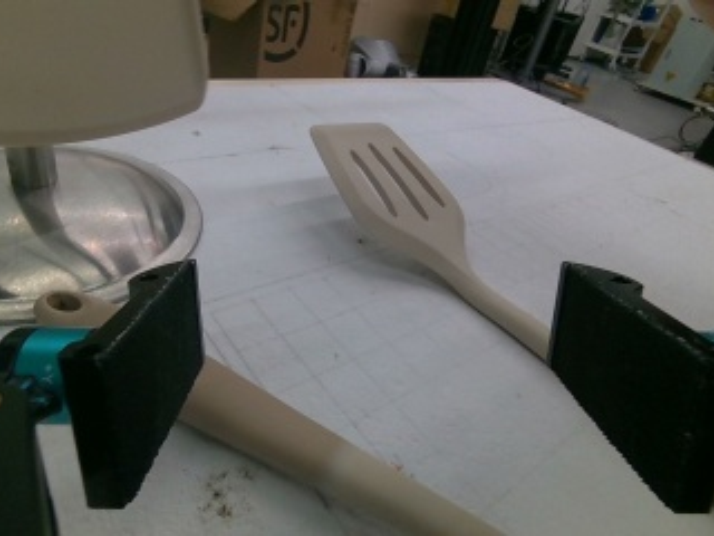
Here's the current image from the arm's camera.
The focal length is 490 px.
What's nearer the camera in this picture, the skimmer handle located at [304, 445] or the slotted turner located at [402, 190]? The nearer one is the skimmer handle.
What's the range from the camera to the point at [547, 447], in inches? About 7.3 in.
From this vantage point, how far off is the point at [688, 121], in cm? Around 369.6 cm.
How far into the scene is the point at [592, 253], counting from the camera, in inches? Somewhere near 12.9 in.
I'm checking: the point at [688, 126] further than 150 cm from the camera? yes
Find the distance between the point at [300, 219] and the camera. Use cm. It's about 27.5 cm away.
